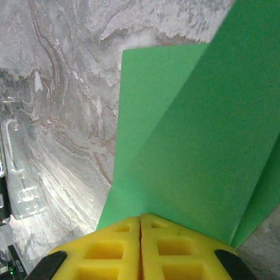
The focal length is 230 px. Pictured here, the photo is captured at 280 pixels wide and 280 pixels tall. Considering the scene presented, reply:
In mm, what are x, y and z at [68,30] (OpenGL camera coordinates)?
(-43, 65, -135)

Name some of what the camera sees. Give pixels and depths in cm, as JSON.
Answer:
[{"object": "paper", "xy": [214, 128], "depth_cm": 6.2}]

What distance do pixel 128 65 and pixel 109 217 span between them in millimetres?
75

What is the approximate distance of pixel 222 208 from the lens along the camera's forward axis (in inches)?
2.56

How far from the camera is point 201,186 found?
0.07m

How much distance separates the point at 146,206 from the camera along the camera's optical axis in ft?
0.30

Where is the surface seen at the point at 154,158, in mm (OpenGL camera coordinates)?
(5, -7, -83)

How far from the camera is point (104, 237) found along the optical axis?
72mm

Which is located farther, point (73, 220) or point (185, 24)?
point (73, 220)

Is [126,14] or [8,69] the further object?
[8,69]

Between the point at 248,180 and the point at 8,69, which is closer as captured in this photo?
the point at 248,180

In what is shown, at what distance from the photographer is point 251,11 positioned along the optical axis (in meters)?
0.05

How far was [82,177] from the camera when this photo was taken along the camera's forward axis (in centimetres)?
14.9

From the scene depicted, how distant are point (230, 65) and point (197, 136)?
2.1 cm

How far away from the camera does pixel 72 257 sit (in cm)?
6.1

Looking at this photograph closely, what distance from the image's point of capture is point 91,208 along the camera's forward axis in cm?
14.4
